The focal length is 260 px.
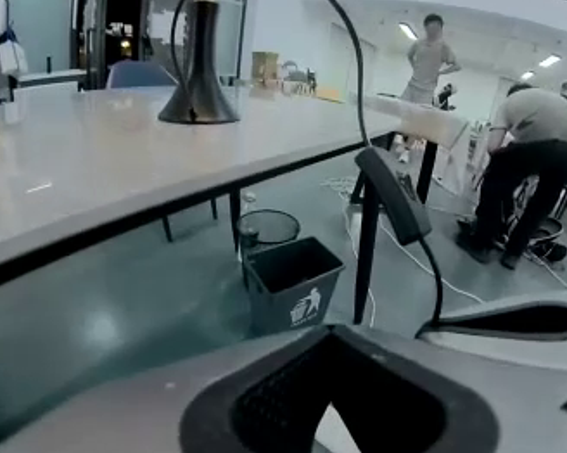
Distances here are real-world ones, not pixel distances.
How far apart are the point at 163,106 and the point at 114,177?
0.284m

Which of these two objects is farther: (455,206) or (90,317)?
(455,206)

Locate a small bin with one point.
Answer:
(293,279)

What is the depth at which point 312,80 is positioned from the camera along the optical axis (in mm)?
4063

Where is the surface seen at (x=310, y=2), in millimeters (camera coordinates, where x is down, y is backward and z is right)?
(-4116, -3830, 369)

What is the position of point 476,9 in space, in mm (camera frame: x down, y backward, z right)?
(-3018, -2315, 2603)

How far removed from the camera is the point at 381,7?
10.919ft

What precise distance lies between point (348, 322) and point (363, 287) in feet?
0.641

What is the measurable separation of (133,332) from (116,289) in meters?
0.236

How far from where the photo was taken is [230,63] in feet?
12.685

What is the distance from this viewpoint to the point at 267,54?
3.462m

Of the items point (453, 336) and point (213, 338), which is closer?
point (453, 336)

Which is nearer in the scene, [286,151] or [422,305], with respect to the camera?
[286,151]

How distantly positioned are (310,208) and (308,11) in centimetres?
448.1

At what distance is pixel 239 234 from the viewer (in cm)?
106.4

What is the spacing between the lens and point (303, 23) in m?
3.996

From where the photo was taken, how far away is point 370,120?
0.454m

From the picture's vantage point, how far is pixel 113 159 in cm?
16.5
